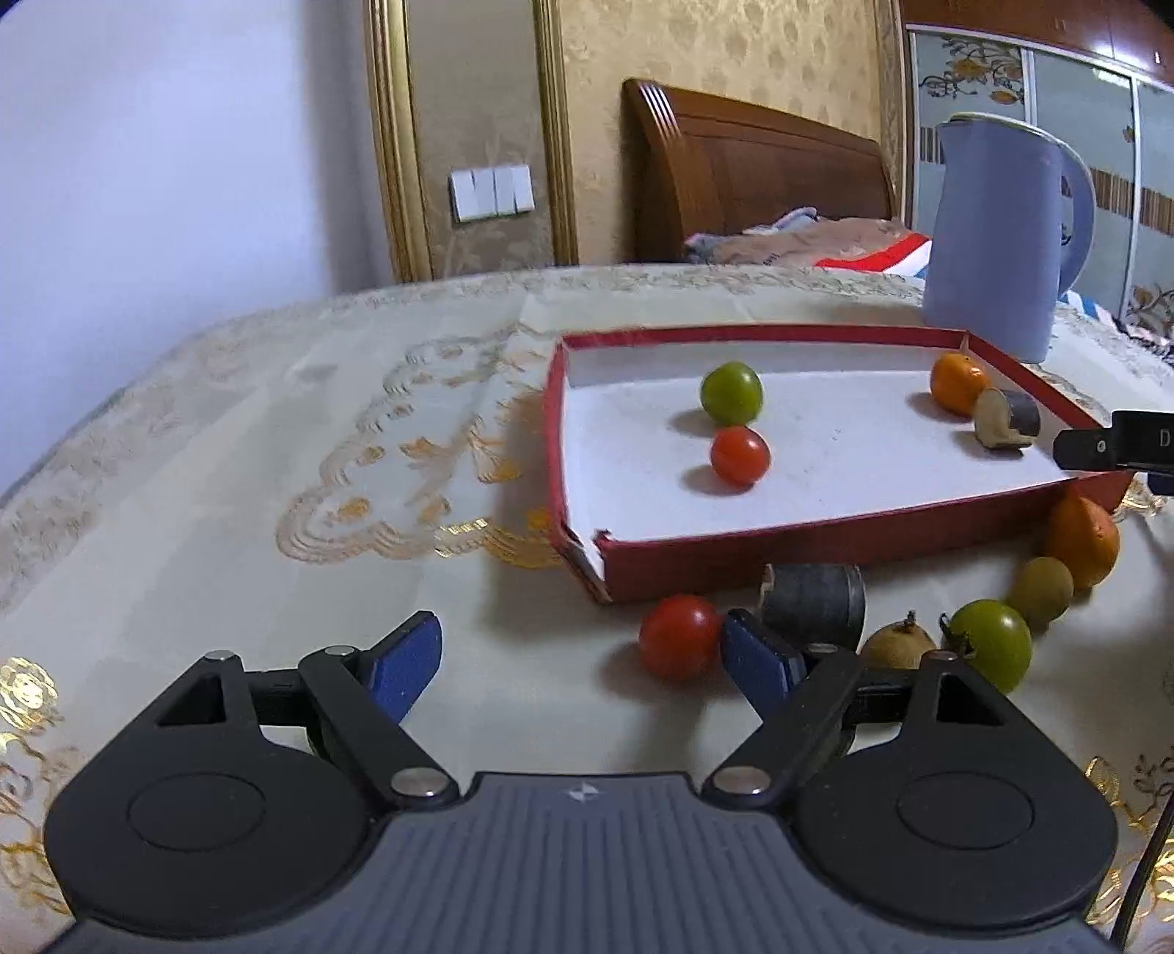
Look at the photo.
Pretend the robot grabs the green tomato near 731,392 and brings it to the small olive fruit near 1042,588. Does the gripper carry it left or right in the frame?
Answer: Right.
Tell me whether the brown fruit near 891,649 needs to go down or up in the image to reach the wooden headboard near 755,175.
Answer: Up.
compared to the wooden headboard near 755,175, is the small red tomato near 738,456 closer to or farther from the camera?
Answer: Closer.
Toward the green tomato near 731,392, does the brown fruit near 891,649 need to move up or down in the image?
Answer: Up.
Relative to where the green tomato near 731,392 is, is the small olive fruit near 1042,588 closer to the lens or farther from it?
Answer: Closer.
